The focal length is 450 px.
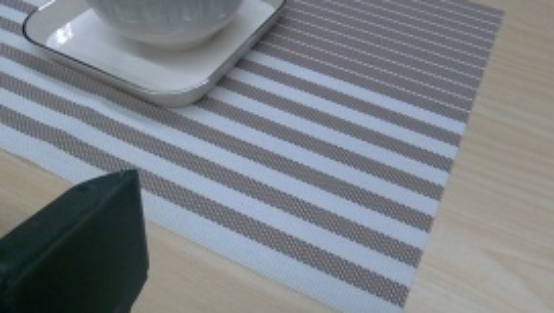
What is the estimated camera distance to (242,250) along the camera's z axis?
231 mm

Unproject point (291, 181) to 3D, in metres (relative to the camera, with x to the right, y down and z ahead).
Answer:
(0.009, 0.014, 0.257)

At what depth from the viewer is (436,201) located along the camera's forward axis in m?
0.246

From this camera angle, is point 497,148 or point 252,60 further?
point 252,60

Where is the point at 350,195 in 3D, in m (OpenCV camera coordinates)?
(0.042, 0.022, 0.250)

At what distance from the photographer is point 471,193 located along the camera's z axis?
250 mm

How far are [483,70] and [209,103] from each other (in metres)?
0.201

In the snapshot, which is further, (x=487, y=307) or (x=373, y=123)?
(x=373, y=123)

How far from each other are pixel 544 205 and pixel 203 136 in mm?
207

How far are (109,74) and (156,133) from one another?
5.0cm

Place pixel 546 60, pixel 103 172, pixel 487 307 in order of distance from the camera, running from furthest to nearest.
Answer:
pixel 546 60 > pixel 103 172 > pixel 487 307

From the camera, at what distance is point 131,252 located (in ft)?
0.269

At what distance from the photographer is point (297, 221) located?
0.241 metres

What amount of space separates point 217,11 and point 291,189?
0.126m

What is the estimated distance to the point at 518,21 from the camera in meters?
0.357

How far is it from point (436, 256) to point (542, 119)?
13.8 centimetres

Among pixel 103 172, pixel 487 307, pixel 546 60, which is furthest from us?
pixel 546 60

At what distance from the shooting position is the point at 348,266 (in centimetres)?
22.4

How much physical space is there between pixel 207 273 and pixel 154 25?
0.505 feet

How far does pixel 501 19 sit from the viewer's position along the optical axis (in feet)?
1.180

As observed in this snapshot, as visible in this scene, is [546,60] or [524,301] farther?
[546,60]

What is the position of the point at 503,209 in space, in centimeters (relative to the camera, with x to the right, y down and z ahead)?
(13.0, 3.0, 24.2)

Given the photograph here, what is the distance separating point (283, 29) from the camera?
1.148ft
